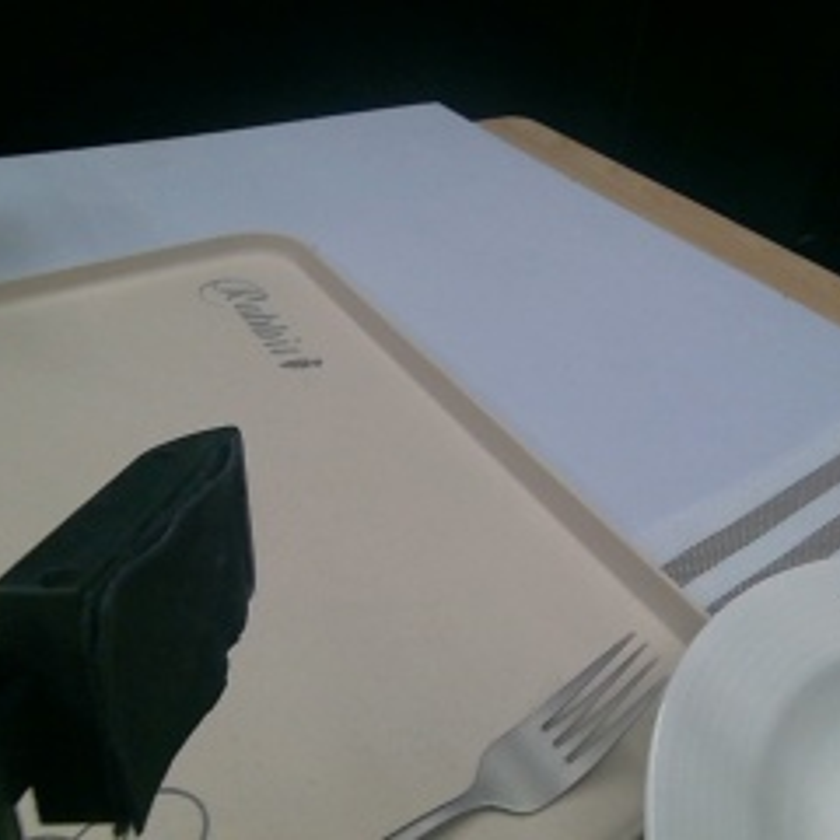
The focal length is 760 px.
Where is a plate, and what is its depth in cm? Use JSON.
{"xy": [810, 750], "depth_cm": 22.0}
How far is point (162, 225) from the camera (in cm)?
48.1
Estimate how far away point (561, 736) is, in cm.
23.2
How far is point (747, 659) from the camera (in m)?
0.22
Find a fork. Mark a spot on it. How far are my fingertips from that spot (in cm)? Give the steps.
Where the fingertips would meet: at (541, 464), depth ≈ 11.2 cm
Fork: at (540, 757), depth ≈ 22.6 cm
Ahead = object depth - fingertip depth = 22.6 - 11.2 = 11.4 cm
Right of the fingertips ≈ 0.9 cm
Down from the fingertips ≈ 9.4 cm
Distance = √(ahead² + right² + down²) = √(11.4² + 0.9² + 9.4²) = 14.8 cm
